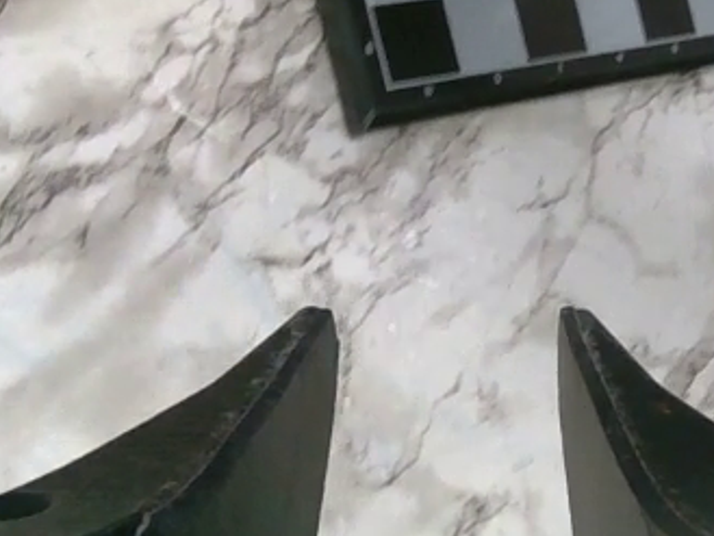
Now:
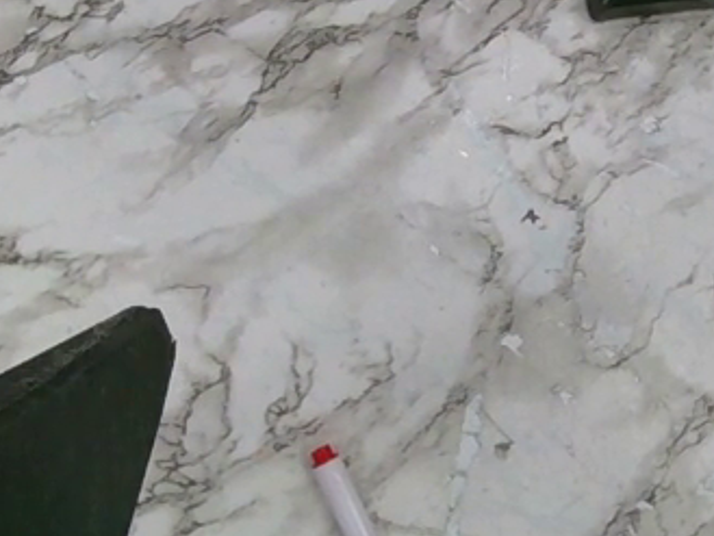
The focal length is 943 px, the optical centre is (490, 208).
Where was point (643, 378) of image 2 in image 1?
[415, 491]
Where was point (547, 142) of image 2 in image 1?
[310, 268]
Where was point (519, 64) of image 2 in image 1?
[278, 190]
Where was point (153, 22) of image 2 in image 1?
out of view
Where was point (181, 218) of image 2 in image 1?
out of view
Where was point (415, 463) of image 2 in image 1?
out of view
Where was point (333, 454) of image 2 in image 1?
out of view
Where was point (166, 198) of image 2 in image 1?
out of view
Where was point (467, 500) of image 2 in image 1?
out of view
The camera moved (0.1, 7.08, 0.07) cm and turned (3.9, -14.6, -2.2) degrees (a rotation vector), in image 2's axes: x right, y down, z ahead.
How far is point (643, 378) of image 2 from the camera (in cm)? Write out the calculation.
Same point in image 1: (415, 491)
Lens distortion: small
With the camera's turn undone = (415, 491) rotated by (-3.9, 14.6, 2.2) degrees = (646, 568)
Disparity in y = 568 - 378 = 190 px
Pixels from centre = 568 - 208 = 360 px
Depth = (focal length × move down - pixels from centre × move ahead) / disparity = (943 × 7.08 - 360 × 0.07) / 190 = (6676.44 - 25.2) / 190 = 6651.24 / 190 = 35.0 cm
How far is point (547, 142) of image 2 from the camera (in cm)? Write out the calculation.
Same point in image 1: (310, 268)
Lens distortion: small
With the camera's turn undone = (310, 268) rotated by (-3.9, 14.6, 2.2) degrees = (549, 329)
Disparity in y = 329 - 142 = 187 px
Pixels from centre = 329 - 208 = 121 px
Depth = (focal length × move down - pixels from centre × move ahead) / disparity = (943 × 7.08 - 121 × 0.07) / 187 = (6676.44 - 8.47) / 187 = 6667.97 / 187 = 35.7 cm
